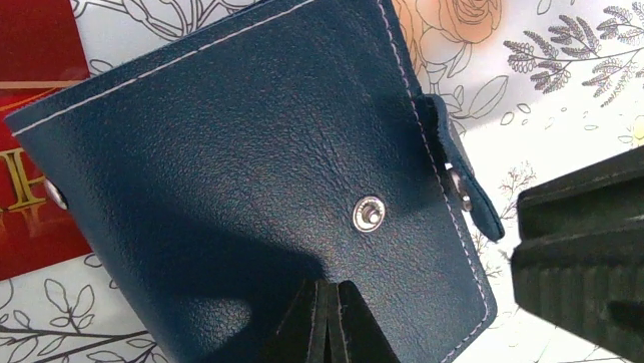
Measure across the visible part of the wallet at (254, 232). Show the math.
Real size: about 7.7 cm
Edges: (125, 295), (441, 143)
Size in pixels = sqrt((441 - 125)^2 + (295 - 143)^2) = 351 px
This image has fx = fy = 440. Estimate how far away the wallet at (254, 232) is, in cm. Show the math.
Depth = focal length * real size / size in pixels = 440 * 7.7 / 351 = 9.7 cm
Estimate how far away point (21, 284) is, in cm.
8.6
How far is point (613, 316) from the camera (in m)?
0.08
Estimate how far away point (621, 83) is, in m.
0.17
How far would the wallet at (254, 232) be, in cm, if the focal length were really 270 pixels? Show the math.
Depth = focal length * real size / size in pixels = 270 * 7.7 / 351 = 5.9 cm
